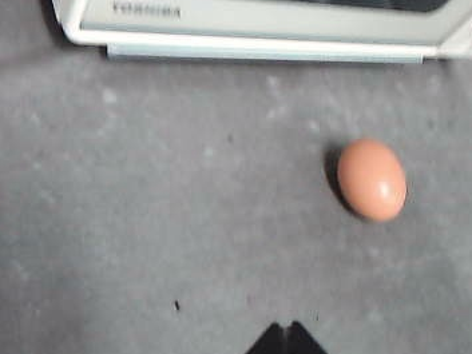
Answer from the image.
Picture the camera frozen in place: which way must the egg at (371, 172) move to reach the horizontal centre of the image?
left
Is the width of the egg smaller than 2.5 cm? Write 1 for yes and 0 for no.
0
